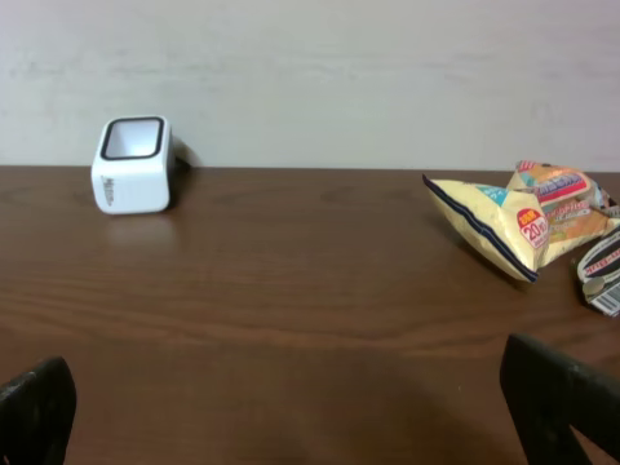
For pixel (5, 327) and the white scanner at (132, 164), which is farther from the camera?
the white scanner at (132, 164)
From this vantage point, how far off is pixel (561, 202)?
41.9 centimeters
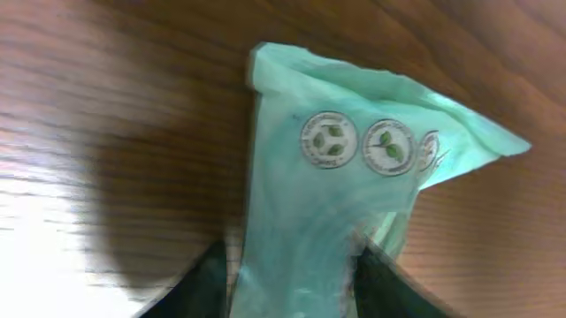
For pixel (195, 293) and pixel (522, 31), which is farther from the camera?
pixel (522, 31)
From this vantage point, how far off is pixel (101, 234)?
8.3 centimeters
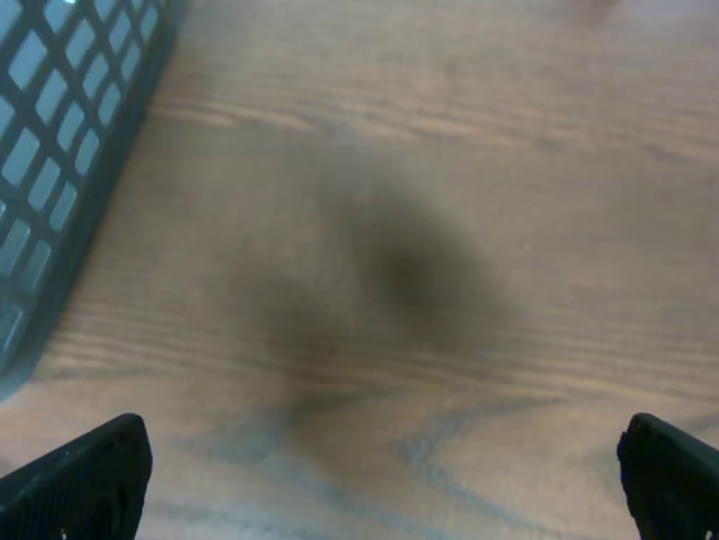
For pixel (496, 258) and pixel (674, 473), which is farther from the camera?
pixel (496, 258)
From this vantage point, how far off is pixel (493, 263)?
31.9 centimeters
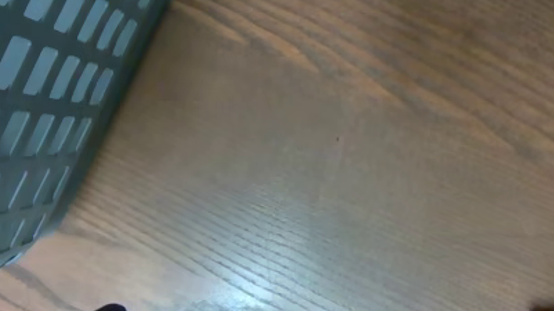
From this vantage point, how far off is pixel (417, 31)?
33.7 centimeters
